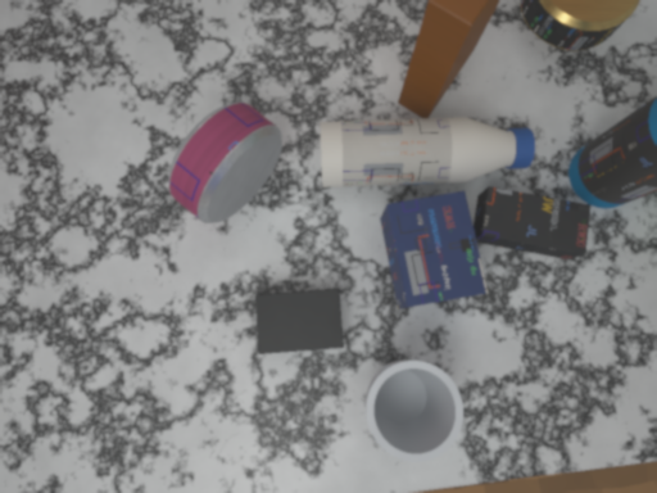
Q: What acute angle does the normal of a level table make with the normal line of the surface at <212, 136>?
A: 3°
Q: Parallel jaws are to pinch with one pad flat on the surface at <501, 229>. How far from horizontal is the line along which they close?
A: 90°
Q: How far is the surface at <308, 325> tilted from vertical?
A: 90°
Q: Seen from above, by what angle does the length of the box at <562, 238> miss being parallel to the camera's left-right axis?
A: 11°
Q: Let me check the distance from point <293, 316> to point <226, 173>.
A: 11.1 cm
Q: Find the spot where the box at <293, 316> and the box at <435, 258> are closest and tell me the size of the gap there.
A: 4.2 cm
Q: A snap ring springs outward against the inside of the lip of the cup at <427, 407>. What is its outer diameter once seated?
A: 5.0 cm
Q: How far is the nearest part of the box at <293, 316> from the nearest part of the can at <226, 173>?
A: 5.9 cm
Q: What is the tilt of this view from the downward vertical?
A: 9°
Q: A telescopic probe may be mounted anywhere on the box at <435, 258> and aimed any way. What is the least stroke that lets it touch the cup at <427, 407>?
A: 3.4 cm
